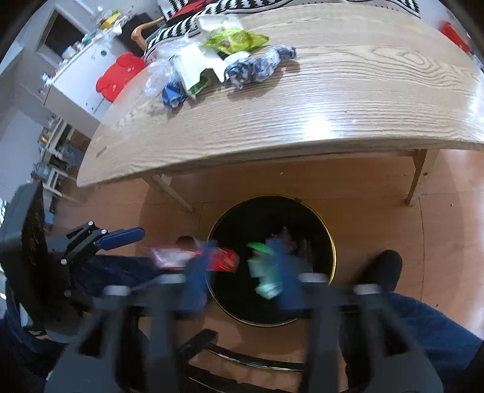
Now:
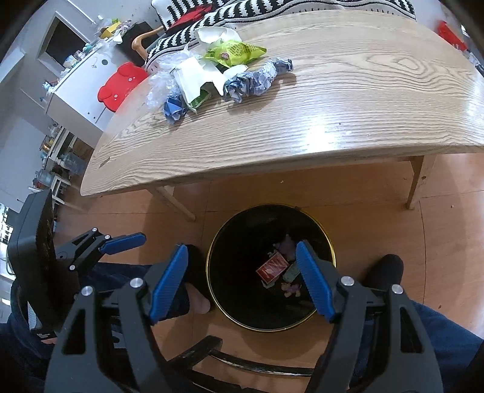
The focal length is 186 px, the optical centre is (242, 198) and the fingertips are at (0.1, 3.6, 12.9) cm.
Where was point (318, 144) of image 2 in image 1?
[322, 131]
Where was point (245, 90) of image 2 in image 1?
[246, 76]
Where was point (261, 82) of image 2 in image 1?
[264, 68]
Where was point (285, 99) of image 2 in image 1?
[288, 86]
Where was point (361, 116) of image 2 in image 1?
[366, 105]
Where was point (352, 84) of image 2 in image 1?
[357, 73]
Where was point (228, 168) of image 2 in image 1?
[227, 155]
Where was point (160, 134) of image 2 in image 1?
[157, 121]
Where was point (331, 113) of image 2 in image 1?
[336, 101]
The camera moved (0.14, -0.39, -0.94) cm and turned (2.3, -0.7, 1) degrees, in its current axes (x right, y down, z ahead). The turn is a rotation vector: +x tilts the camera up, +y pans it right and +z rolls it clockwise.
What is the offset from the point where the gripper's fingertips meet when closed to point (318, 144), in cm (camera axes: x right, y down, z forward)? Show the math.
Match in image 1: (322, 131)
Lens distortion: too large to triangulate
Depth ≈ 14.7 cm
Right of the camera ≈ 6.6 cm
Down from the camera ≈ -4.7 cm
From the fingertips = (right, down, depth) − fingertips = (6.6, -4.7, 14.7) − (0.1, 3.6, 12.9) = (6.5, -8.3, 1.8) cm
Would the fingertips close on that exact spot? no
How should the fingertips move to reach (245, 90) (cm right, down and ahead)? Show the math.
Match in image 1: (246, 76)
Lens distortion: too large to triangulate
Depth ≈ 19.1 cm
Right of the camera ≈ 0.3 cm
Down from the camera ≈ -12.6 cm
From the fingertips = (right, down, depth) − fingertips = (0.3, -12.6, 19.1) − (0.1, 3.6, 12.9) = (0.2, -16.2, 6.2) cm
Would the fingertips close on that exact spot? no
